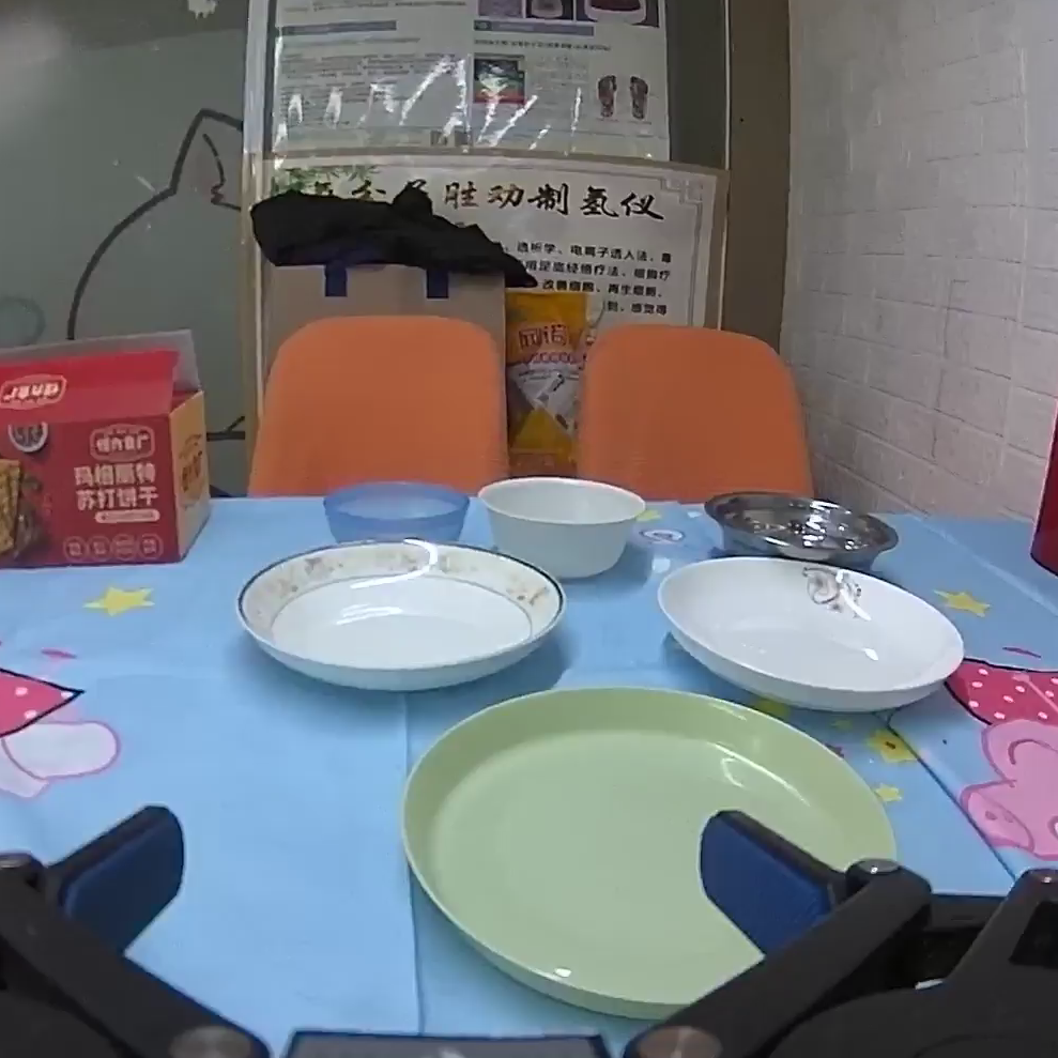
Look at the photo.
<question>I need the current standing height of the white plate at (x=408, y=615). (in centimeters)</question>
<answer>2.6</answer>
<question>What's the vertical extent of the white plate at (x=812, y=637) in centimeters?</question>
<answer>2.7</answer>
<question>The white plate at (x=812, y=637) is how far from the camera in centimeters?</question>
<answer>44.3</answer>
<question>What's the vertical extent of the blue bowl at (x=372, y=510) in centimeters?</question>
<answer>4.0</answer>
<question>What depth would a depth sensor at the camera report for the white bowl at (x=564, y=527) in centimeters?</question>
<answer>48.7</answer>
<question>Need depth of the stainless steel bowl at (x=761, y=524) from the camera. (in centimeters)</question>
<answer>56.2</answer>
